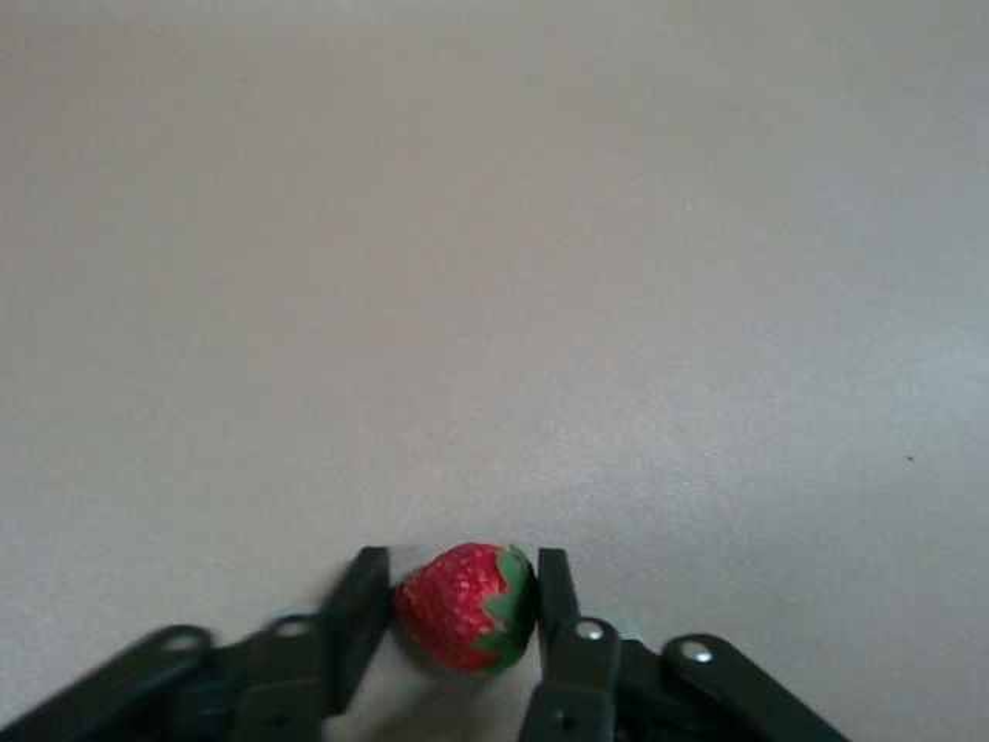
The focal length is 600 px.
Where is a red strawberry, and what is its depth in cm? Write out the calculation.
Position in the image: (465, 606)
Endpoints: (423, 645), (532, 572)
Apparent size = √((532 - 423)² + (645 - 572)²) = 131 px
Real size ≈ 3.1 cm
Depth = focal length · real size / apparent size = 600 · 3.1 / 131 = 14.2 cm
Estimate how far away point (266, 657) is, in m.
0.107
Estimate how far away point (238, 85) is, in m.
0.211
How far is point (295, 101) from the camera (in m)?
0.214
